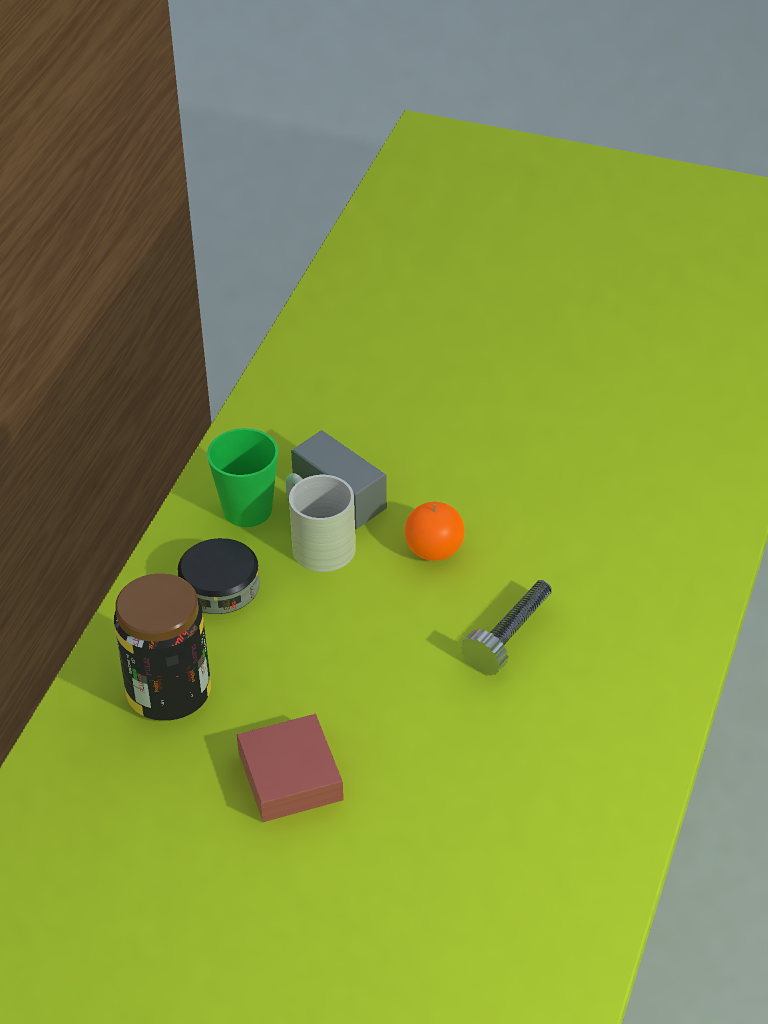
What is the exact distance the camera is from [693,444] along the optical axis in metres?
2.24

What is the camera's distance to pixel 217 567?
2.06 meters

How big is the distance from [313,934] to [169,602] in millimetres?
347

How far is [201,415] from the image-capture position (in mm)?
3265

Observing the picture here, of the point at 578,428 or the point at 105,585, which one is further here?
the point at 105,585

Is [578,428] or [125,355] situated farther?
[125,355]

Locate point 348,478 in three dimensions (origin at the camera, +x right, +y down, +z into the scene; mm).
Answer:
(-38, -36, 2128)

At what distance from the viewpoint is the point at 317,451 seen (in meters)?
2.16

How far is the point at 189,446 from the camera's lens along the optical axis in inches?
127.75

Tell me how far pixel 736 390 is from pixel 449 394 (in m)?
0.34

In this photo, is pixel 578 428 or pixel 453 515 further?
pixel 578 428

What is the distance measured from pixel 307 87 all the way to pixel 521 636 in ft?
8.20

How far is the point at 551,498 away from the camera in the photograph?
2179mm

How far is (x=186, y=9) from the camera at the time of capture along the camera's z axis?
451.8cm

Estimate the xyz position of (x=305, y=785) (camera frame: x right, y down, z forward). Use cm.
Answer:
(-7.5, 26.0, 186.4)

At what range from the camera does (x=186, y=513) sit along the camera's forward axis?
217.1cm

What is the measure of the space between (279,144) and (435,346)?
1872mm
